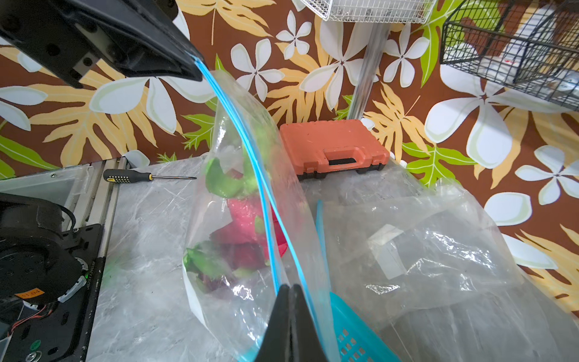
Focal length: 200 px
> Before grasping the teal basket located at <362, 347>, does the gripper need to go left?
no
> Estimate how much forward motion is left before the fingertips draw even with the teal basket located at <362, 347>. [centimeters]
around 5.5 cm
